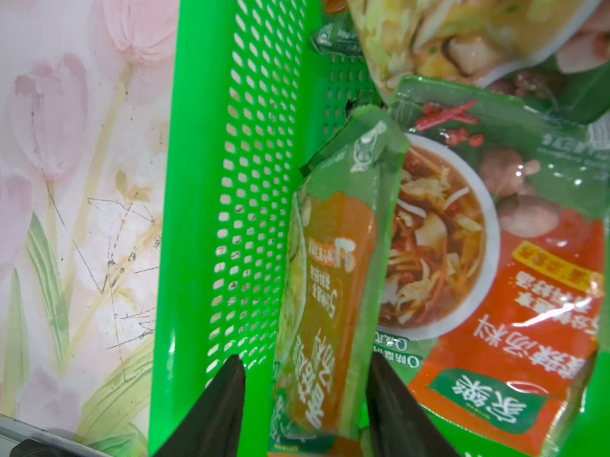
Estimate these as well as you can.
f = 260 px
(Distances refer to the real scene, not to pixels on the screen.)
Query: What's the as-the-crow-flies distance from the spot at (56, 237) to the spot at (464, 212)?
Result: I'd say 12.5 in.
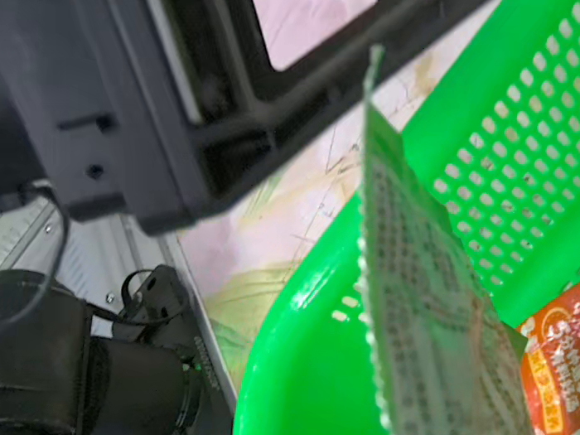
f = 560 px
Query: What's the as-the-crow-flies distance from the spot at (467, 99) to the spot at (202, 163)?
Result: I'd say 4.8 in.
